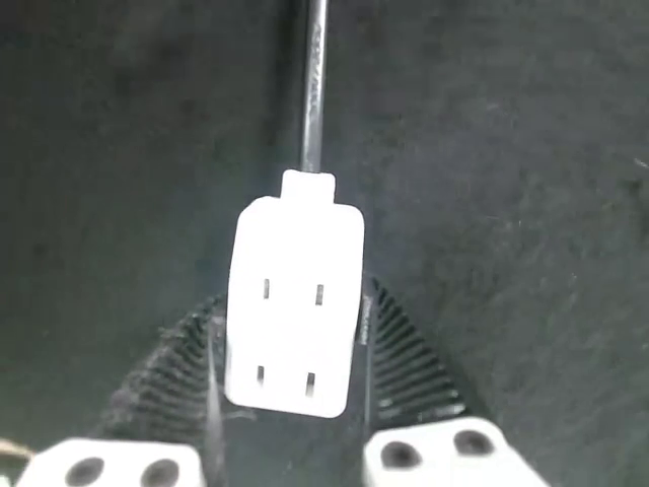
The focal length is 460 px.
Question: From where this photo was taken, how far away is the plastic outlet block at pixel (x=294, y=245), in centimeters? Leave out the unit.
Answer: 10.7

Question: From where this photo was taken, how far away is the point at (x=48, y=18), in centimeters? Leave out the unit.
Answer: 10.8

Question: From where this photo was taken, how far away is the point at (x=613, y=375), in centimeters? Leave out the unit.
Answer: 17.1

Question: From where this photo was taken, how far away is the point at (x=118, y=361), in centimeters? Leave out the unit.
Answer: 13.8

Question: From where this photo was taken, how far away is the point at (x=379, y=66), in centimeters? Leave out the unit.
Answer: 12.3

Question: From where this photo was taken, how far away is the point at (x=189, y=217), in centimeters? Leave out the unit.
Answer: 12.8

